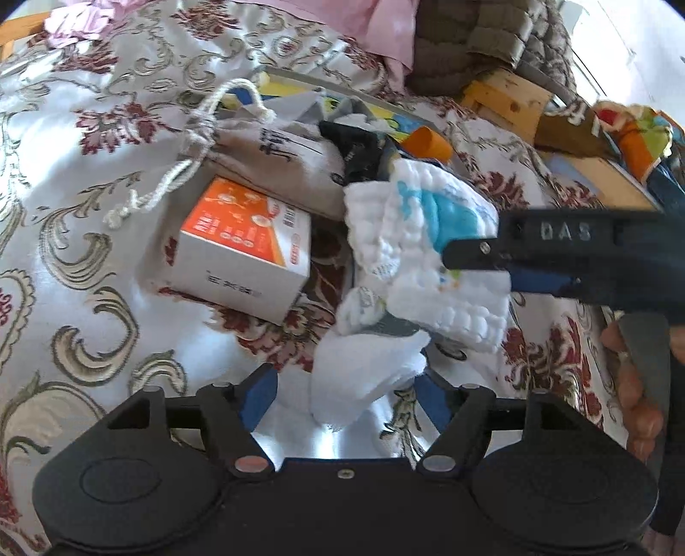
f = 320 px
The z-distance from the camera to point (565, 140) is 46.0 centimeters.
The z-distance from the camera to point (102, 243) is 16.3 centimeters.
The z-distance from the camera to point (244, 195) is 20.5 centimeters.
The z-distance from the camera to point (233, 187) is 20.5 centimeters.
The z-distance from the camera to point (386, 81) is 63.9 centimeters.
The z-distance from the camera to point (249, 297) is 18.2 centimeters.
